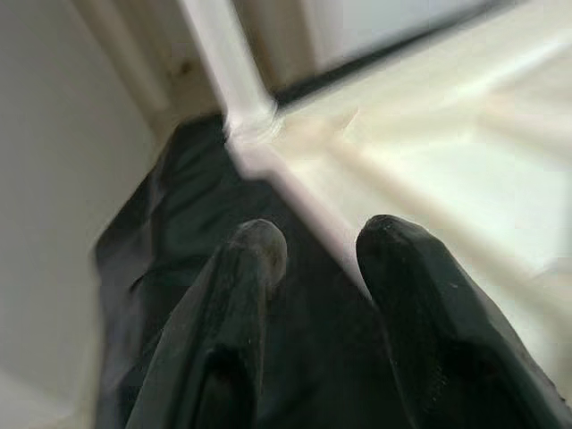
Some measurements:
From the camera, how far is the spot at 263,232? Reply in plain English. Seen from the camera, the spot at 263,232 lies at a depth of 84 millimetres.
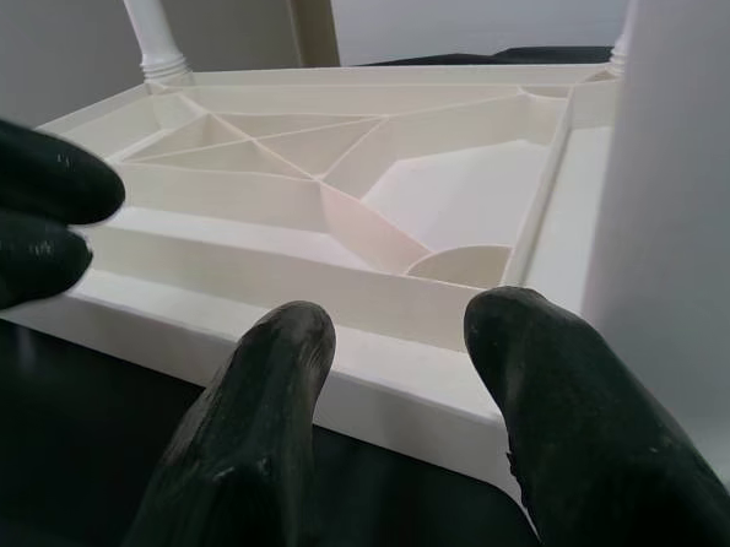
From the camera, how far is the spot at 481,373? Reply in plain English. Seen from the camera, the spot at 481,373 lies at a depth of 93 millimetres.
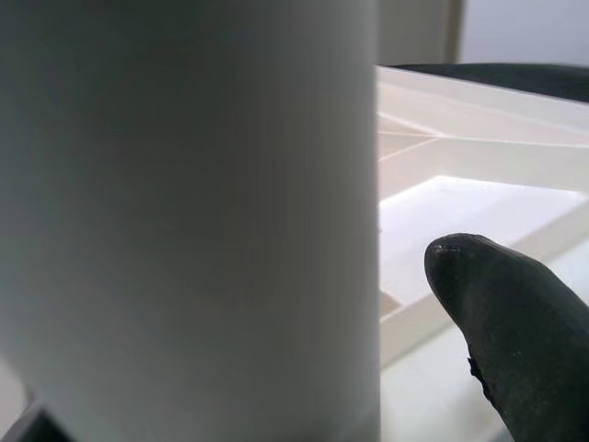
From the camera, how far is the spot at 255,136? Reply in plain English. Seen from the camera, the spot at 255,136 lies at a depth of 59 millimetres.
